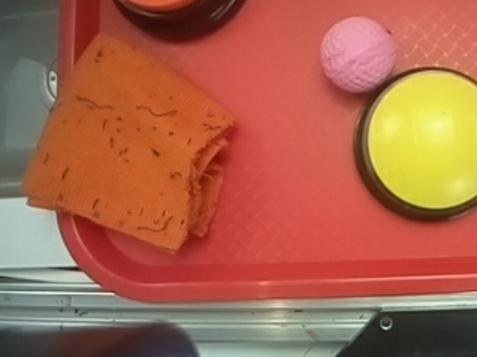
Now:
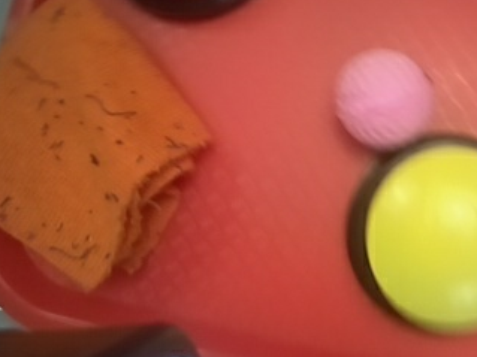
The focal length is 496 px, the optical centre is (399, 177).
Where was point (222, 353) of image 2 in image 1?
[285, 279]
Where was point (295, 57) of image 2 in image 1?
[284, 43]
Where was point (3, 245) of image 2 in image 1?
[96, 241]
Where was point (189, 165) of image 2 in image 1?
[224, 143]
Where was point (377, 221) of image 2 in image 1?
[375, 145]
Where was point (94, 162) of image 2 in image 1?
[156, 154]
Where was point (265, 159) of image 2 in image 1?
[281, 126]
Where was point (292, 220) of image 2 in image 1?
[313, 167]
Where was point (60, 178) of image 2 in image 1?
[132, 175]
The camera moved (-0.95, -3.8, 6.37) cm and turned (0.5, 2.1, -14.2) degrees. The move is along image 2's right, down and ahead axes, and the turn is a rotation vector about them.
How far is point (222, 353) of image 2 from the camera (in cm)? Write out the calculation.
Same point in image 1: (285, 279)
Lens distortion: small
Corrected for the turn = (285, 279) rotated by (-0.5, -2.1, 14.2) degrees = (243, 251)
Shift in y = 251 − 353 = -102 px
Pixels from centre = 251 − 177 = 74 px
Depth = (focal length × move down − pixels from centre × move ahead) ÷ shift = (496 × (-3.8) − 74 × 6.37) ÷ (-102) = (-1884.8 − 471.38) ÷ (-102) = -2356.18 ÷ (-102) = 23.1 cm
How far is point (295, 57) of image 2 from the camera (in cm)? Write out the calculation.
Same point in image 1: (284, 43)
Lens distortion: small
Corrected for the turn = (284, 43) rotated by (-0.5, -2.1, 14.2) degrees = (301, 20)
Shift in y = 20 − 57 = -37 px
Pixels from centre = 20 − 177 = -157 px
Depth = (focal length × move down − pixels from centre × move ahead) ÷ shift = (496 × (-3.8) − (-157) × 6.37) ÷ (-37) = (-1884.8 − (-1000.09)) ÷ (-37) = -884.71 ÷ (-37) = 23.9 cm
